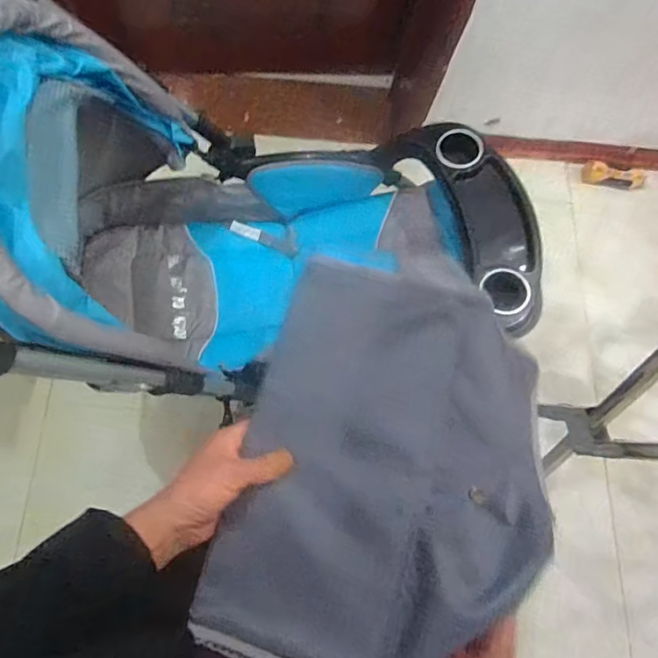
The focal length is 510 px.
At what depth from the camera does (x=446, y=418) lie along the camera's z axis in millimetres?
449

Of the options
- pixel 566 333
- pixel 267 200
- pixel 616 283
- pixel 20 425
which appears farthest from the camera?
pixel 616 283

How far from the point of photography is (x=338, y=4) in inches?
71.01

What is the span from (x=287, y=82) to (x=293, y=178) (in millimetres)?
852

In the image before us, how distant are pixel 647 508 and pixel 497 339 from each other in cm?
128.3

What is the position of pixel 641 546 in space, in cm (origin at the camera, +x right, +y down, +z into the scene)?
(83.3, 58.2, 140.9)

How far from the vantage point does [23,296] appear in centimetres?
46.4

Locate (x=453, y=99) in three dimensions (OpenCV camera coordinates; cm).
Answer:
(39.3, -73.1, 165.8)

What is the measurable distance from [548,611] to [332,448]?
1.256 metres

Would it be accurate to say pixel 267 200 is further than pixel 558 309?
No

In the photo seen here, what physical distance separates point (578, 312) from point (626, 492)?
1.656 ft

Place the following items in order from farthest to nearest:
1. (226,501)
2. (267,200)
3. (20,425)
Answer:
(20,425)
(267,200)
(226,501)

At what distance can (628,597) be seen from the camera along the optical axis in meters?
1.371

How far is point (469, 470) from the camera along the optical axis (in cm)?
43.3

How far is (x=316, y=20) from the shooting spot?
1861mm

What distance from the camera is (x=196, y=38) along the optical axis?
5.901ft

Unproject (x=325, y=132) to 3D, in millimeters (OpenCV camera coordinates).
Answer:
(-16, -682, 1781)

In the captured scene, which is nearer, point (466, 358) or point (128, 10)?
point (466, 358)

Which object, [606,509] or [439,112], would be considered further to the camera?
[439,112]

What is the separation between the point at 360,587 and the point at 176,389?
352 mm

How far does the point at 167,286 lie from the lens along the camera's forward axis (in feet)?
3.286

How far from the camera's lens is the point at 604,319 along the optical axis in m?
1.676

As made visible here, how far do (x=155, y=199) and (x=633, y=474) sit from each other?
1415mm
